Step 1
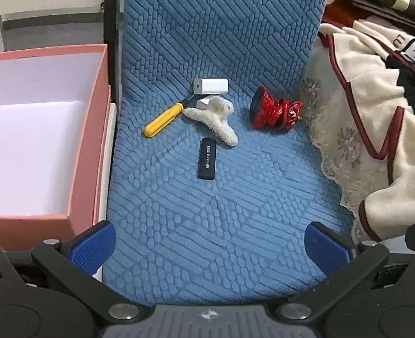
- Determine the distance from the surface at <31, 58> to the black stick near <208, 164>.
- About 0.364 m
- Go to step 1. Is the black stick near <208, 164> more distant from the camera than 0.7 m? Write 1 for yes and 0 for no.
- 0
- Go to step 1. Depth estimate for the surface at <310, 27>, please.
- About 0.479 m
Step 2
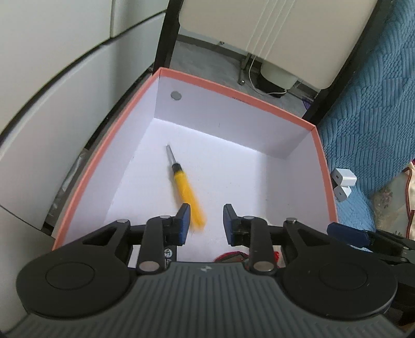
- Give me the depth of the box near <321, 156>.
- About 0.290 m
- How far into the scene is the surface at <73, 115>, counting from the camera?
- About 0.309 m
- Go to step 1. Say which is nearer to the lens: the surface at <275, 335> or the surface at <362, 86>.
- The surface at <275, 335>
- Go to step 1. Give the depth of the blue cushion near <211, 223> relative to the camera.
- About 0.388 m
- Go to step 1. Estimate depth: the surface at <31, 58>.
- About 0.425 m
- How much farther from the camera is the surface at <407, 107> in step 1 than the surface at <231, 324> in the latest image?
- 0.321 m
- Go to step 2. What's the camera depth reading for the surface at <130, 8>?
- About 0.297 m
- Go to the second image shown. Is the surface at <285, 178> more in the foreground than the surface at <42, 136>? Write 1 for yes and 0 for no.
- 0
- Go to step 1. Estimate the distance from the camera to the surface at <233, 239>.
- About 0.377 m
